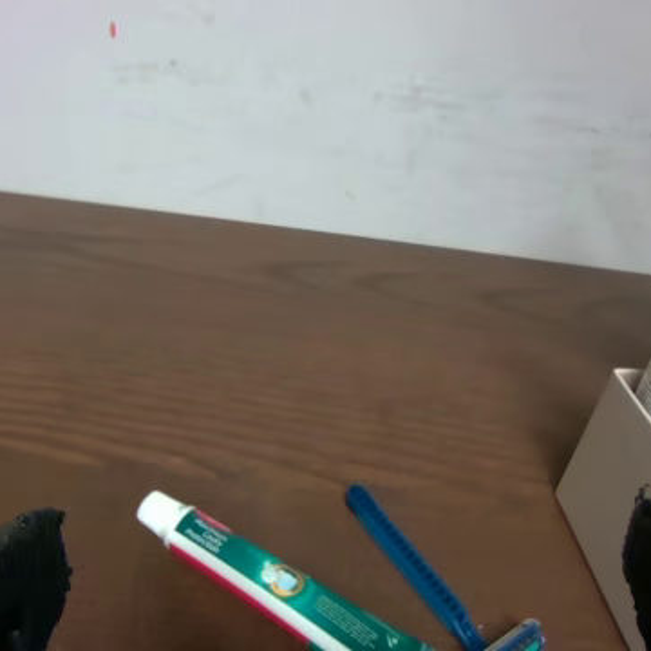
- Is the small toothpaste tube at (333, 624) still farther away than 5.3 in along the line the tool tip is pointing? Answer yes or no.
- No
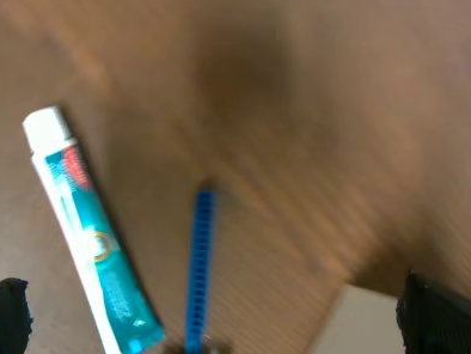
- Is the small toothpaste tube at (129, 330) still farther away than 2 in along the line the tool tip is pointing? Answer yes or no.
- Yes
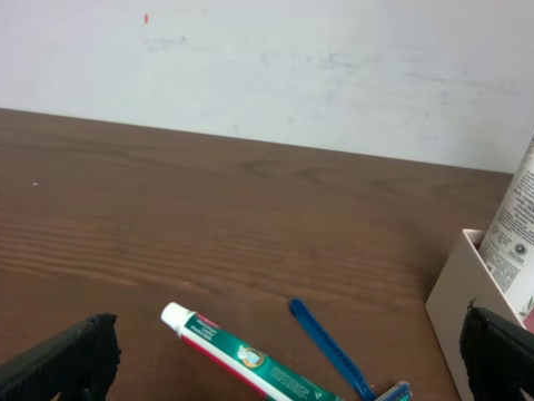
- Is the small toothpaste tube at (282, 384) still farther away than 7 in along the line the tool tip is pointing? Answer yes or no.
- No
